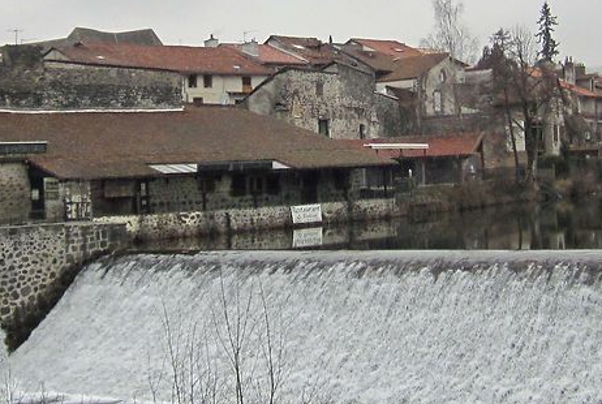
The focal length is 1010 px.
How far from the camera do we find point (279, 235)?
3689 centimetres

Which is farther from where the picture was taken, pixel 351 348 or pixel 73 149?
pixel 73 149

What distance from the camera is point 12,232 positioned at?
73.2ft

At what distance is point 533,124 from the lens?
2181 inches

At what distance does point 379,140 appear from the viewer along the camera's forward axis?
54430mm

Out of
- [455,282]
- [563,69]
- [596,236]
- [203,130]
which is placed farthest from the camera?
[563,69]

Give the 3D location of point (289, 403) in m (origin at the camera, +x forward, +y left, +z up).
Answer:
(16.05, 0.16, -3.13)

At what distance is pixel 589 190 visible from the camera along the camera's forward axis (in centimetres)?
5417

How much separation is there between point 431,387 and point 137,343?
21.8 feet

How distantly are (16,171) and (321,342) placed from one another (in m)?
19.0

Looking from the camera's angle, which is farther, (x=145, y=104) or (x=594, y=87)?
(x=594, y=87)

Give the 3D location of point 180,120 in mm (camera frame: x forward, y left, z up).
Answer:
(41184, 4808, 3285)

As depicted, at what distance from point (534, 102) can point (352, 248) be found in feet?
85.4

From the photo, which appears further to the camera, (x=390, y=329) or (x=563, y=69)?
(x=563, y=69)

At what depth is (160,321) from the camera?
789 inches

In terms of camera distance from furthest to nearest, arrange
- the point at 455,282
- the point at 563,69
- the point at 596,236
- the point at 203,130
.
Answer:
1. the point at 563,69
2. the point at 203,130
3. the point at 596,236
4. the point at 455,282

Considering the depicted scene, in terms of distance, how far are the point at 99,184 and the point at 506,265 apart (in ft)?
67.9

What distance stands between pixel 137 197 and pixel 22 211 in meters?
3.99

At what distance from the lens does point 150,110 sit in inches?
1641

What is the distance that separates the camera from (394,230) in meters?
38.2

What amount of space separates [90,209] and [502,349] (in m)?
20.7

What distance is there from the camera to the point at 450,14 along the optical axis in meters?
77.4

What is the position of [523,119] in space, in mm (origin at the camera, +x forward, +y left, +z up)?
(60658, -13486, 5018)
